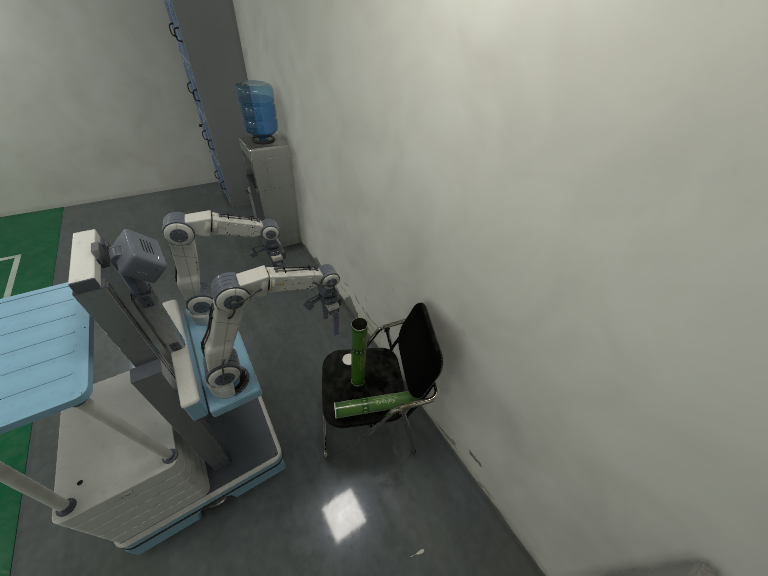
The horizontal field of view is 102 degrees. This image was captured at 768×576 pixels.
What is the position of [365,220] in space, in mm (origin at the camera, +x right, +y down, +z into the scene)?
(-109, -397, 1821)

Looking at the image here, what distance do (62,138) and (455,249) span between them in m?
4.076

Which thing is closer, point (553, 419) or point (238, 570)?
point (553, 419)

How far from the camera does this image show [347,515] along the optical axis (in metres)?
1.566

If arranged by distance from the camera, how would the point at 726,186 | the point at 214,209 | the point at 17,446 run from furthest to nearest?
the point at 214,209 > the point at 17,446 > the point at 726,186

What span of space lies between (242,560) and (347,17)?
8.085 feet

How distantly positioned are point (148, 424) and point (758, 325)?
1.825 metres

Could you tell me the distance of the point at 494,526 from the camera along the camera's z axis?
62.12 inches

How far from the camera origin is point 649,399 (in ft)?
2.613

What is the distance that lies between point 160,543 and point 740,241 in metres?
2.289

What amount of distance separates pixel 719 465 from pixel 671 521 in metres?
0.274

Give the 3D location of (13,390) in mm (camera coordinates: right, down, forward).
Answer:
(-920, 254, 768)

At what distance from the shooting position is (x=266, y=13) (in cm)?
205.1

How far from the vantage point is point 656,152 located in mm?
627

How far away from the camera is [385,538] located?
59.48 inches

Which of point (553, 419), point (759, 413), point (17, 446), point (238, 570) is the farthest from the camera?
point (17, 446)

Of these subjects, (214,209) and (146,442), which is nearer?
(146,442)

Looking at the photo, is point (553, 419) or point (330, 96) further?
point (330, 96)

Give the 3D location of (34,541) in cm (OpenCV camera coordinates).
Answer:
(-159.3, 115.5, 141.0)

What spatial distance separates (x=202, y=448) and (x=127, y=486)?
0.857 ft

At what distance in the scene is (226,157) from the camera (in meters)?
3.220

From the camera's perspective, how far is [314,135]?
6.697 feet

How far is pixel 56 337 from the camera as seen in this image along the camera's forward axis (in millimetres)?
883
